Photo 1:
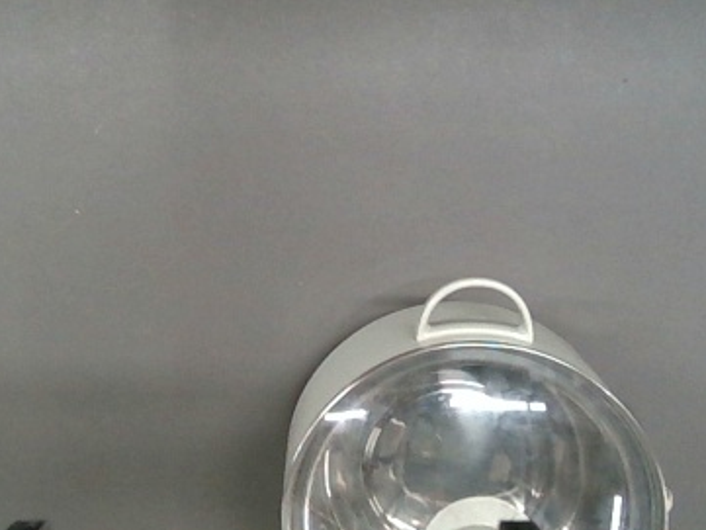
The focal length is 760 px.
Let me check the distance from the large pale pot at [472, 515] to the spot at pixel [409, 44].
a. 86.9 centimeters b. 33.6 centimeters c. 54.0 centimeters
b
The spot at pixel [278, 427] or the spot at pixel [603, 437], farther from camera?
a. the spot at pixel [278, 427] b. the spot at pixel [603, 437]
a
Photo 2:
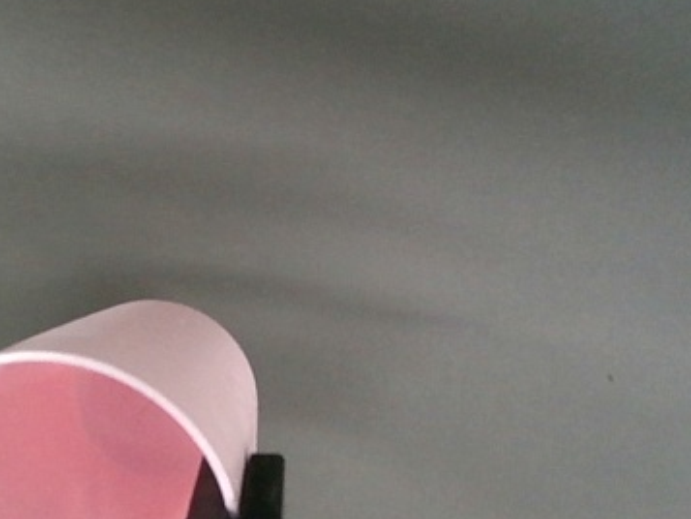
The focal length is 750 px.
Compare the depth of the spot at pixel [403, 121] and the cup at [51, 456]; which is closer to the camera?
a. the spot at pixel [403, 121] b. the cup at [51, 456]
b
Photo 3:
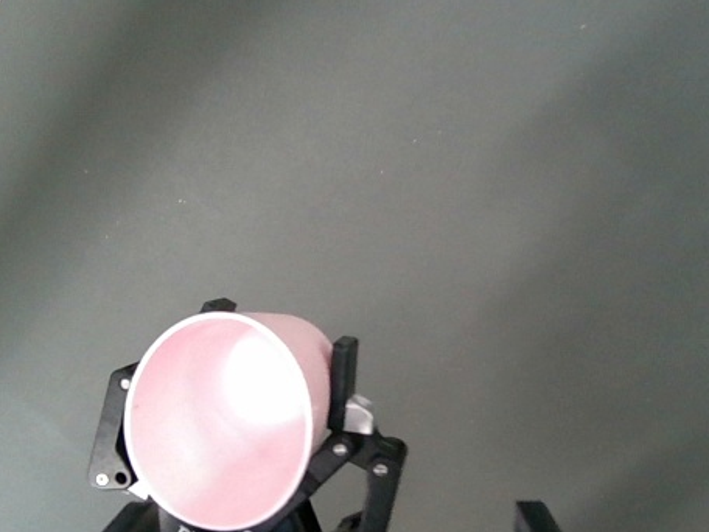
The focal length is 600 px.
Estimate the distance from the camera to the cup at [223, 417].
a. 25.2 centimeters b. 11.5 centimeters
a
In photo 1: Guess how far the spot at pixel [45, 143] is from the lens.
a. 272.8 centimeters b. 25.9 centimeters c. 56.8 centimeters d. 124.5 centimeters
c
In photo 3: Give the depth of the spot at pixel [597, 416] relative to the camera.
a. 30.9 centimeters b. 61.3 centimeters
b
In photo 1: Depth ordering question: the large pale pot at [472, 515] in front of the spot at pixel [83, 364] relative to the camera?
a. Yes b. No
a
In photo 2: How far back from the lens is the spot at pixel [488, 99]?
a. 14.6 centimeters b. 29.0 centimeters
b
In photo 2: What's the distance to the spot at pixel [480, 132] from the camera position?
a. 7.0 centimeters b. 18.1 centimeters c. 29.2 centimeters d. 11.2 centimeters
c
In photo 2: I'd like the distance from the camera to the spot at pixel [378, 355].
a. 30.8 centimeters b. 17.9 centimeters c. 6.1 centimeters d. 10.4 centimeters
a
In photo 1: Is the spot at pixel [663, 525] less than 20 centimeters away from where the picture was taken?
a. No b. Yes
a
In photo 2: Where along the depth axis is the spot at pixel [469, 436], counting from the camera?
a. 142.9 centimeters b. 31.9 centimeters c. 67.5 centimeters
b
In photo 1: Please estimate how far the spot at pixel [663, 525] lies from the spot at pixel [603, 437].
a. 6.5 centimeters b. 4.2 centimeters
a
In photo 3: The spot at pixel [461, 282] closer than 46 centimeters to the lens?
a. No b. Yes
a
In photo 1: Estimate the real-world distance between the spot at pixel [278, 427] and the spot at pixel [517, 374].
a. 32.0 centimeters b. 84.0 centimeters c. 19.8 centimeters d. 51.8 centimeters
c
